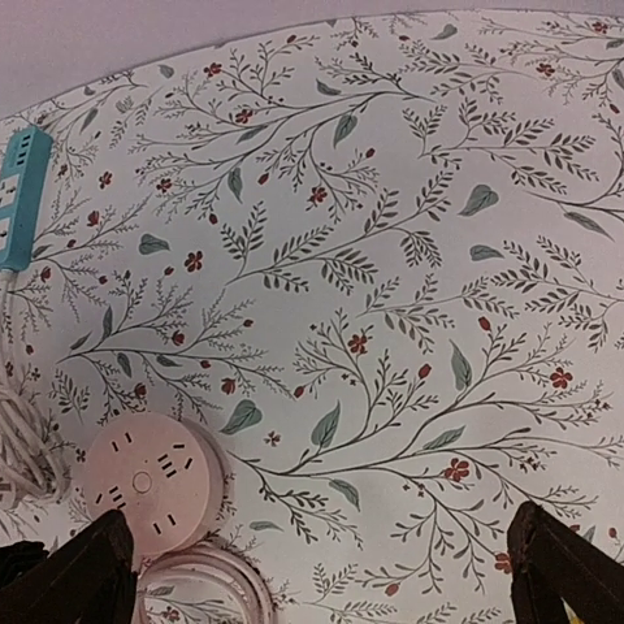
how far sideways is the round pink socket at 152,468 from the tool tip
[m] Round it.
0.11 meters left
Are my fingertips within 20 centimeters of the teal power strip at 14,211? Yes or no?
no
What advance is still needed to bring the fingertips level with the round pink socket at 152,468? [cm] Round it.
approximately 14 centimeters
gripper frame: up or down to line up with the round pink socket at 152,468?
down
